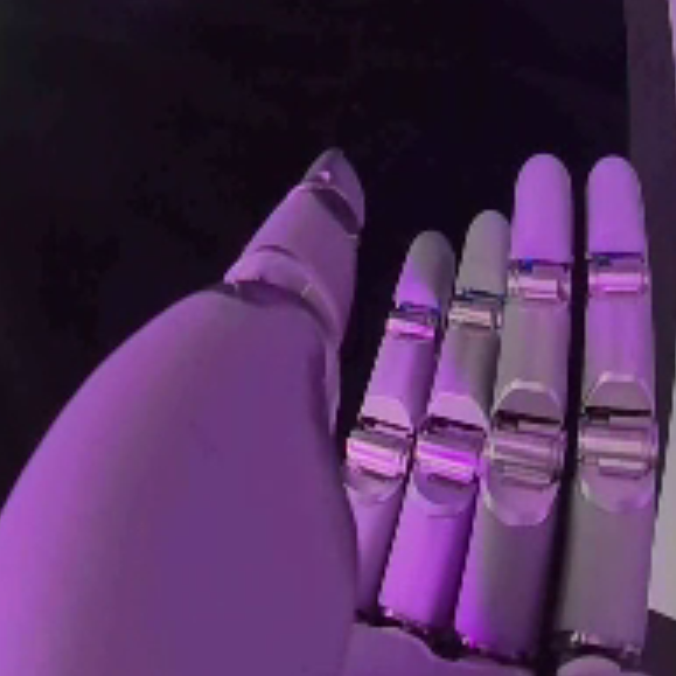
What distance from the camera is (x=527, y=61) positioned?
613 mm

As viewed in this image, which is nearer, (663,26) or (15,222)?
(663,26)

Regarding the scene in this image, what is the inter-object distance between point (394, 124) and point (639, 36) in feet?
1.133

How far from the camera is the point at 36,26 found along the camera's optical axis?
77.5 cm

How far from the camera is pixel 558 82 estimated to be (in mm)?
599

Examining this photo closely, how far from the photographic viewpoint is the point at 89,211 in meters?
0.646

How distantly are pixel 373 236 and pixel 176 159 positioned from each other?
0.301m

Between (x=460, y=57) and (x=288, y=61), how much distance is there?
0.250 m

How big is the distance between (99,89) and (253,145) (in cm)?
31.7

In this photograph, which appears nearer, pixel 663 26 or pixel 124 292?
pixel 663 26

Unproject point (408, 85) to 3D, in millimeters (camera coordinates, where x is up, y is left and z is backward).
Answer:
(279, -101, -628)

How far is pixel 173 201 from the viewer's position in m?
0.632

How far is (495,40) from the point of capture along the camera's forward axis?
0.627 meters

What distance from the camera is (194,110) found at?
66.4 centimetres

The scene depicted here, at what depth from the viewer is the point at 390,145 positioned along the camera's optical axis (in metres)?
0.610

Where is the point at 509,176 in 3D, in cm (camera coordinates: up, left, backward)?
(16.3, -22.1, -58.0)

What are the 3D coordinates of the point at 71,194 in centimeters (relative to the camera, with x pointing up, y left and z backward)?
(18.3, 41.3, -65.9)

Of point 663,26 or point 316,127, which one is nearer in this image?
point 663,26

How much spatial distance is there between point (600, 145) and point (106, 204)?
700 millimetres

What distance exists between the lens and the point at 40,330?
0.611 m

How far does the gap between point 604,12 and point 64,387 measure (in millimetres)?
915
